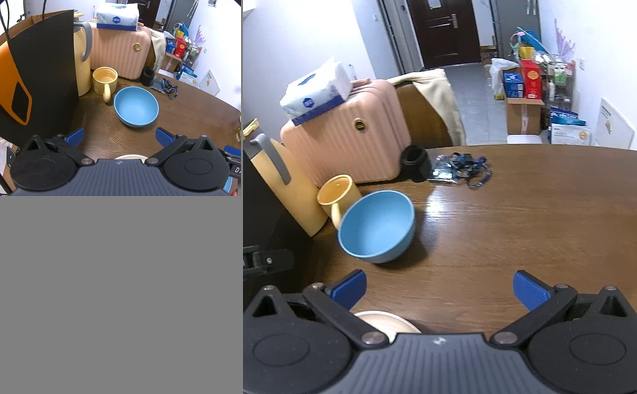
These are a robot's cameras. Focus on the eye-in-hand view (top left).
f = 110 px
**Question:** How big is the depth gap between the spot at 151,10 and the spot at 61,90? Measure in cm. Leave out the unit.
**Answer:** 299.8

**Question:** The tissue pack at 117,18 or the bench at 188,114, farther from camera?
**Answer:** bench

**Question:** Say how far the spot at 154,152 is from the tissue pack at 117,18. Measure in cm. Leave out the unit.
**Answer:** 47.2

